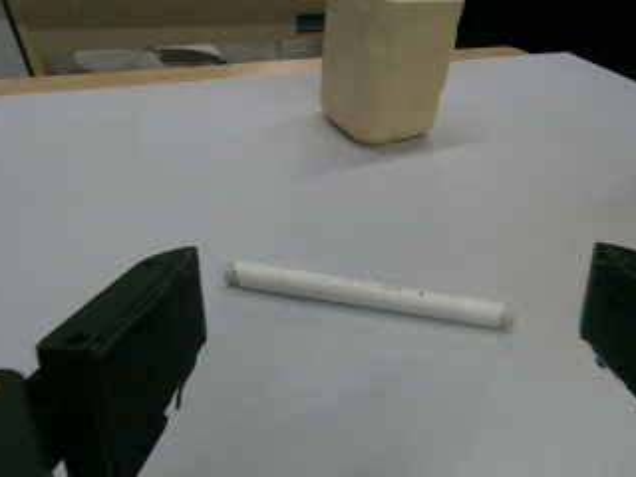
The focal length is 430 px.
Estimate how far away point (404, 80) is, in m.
0.32
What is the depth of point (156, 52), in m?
1.71
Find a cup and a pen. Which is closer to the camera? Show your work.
Cup: at (386, 64), depth ≈ 30.1 cm
Pen: at (368, 293), depth ≈ 21.6 cm
Compare the depths: 21.6 < 30.1
Answer: pen
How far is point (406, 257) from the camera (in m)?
0.25
